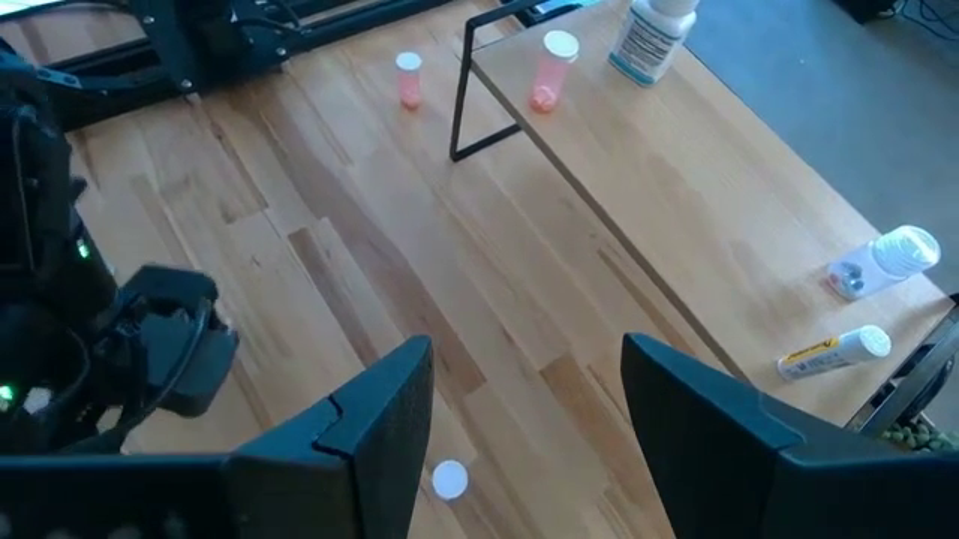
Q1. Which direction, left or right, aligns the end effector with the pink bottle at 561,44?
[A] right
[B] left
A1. [A] right

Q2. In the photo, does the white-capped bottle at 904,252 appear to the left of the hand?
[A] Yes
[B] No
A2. [B] No

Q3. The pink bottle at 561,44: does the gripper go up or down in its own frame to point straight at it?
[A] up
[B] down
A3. [A] up

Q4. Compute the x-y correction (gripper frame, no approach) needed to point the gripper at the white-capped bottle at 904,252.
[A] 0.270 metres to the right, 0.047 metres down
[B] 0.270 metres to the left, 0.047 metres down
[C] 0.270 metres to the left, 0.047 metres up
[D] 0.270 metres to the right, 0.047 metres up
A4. [A] 0.270 metres to the right, 0.047 metres down

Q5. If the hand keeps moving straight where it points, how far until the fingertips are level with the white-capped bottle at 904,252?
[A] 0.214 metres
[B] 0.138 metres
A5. [A] 0.214 metres

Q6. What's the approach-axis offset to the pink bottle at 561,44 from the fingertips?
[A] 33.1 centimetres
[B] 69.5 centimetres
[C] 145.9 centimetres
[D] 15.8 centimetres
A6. [A] 33.1 centimetres

